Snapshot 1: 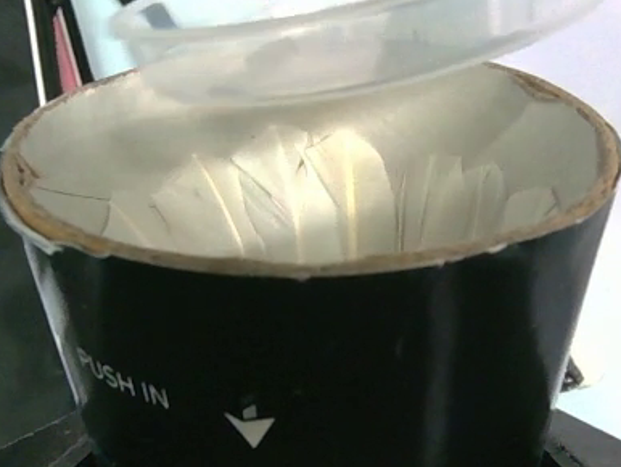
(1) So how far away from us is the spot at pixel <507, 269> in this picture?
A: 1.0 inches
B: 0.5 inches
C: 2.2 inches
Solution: C: 2.2 inches
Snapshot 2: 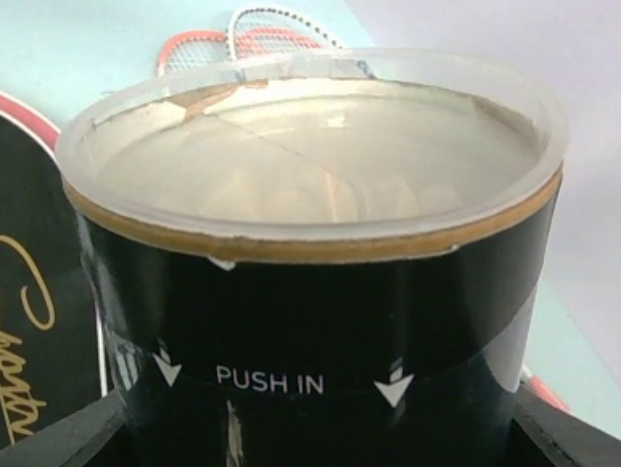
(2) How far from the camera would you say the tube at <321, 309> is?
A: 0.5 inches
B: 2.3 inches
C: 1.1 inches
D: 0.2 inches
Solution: B: 2.3 inches
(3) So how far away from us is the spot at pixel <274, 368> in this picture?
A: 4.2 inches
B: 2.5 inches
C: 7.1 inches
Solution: B: 2.5 inches
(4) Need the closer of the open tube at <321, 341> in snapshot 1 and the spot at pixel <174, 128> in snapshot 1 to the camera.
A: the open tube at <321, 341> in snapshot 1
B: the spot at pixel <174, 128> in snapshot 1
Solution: A: the open tube at <321, 341> in snapshot 1
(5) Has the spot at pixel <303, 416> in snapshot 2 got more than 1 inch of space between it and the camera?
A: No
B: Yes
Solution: B: Yes
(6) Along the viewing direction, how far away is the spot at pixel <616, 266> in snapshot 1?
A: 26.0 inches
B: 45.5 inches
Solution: A: 26.0 inches
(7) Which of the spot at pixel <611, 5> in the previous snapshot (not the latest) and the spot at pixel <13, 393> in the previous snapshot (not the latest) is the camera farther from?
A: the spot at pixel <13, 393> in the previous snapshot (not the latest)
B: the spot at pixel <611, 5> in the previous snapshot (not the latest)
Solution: B: the spot at pixel <611, 5> in the previous snapshot (not the latest)
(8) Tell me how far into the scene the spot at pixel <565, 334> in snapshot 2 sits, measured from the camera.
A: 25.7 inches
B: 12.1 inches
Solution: A: 25.7 inches
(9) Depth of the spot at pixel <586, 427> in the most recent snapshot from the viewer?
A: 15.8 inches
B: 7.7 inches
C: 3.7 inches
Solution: C: 3.7 inches
